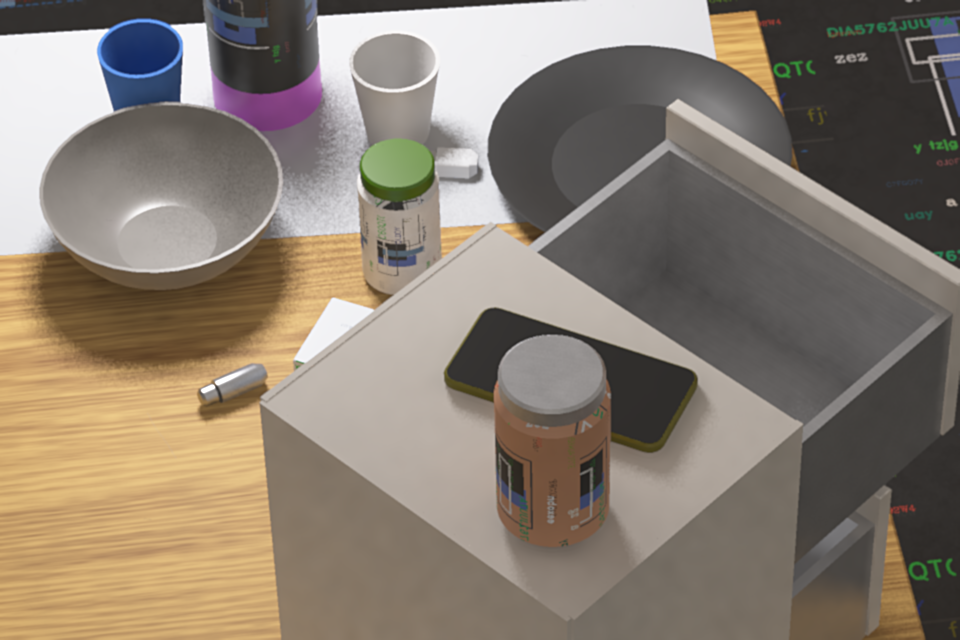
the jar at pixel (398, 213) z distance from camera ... 8.9 ft.
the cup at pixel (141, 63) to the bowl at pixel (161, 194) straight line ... 0.4 ft.
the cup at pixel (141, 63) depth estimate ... 9.5 ft.
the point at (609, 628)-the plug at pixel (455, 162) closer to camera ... The point at (609, 628).
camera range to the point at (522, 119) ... 9.5 ft.
